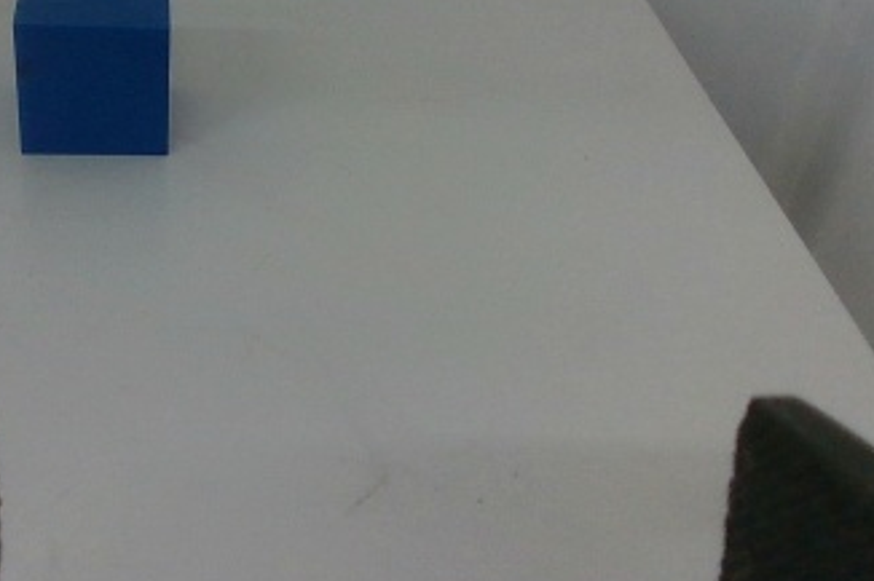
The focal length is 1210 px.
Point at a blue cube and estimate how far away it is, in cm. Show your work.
Position in the image: (95, 4)
Opposite edges: (17, 57), (167, 57)
Size in the image = 167 - 17 = 150 px
Physical size ~ 5.0 cm
Distance from the camera = focal length * physical size / size in the image = 1210 * 5.0 / 150 = 40.3 cm
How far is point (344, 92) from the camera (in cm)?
48.9
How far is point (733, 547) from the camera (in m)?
0.12
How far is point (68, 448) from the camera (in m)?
0.31
